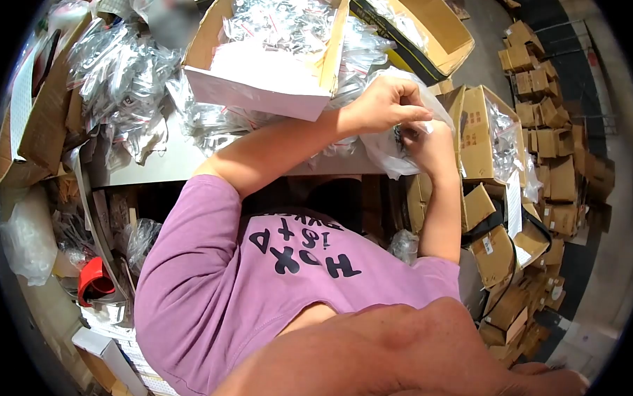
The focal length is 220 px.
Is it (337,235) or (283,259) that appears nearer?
(283,259)

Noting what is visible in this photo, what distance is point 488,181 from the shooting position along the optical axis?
38.9 centimetres

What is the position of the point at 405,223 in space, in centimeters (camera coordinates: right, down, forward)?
(29.9, 8.9, 67.8)

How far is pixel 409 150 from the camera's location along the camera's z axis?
33.8cm

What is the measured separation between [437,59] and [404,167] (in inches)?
13.99

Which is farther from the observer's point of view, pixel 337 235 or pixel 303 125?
pixel 337 235

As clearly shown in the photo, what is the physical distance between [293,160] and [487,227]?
0.429 metres

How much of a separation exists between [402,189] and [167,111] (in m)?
0.676

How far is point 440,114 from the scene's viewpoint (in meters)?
0.294

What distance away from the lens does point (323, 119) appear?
0.854ft

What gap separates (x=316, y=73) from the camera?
24.4 cm

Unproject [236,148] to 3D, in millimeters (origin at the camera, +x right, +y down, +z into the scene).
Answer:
(-103, -63, 261)

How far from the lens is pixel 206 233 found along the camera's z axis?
206 millimetres

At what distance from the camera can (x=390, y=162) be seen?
1.055ft

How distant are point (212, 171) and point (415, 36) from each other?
0.524m

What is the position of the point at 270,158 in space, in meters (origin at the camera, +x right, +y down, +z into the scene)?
(-0.059, -0.050, 0.271)

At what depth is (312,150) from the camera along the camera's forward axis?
0.923 feet

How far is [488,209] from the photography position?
0.375 m

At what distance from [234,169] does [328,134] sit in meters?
0.129

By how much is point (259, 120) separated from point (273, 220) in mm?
150
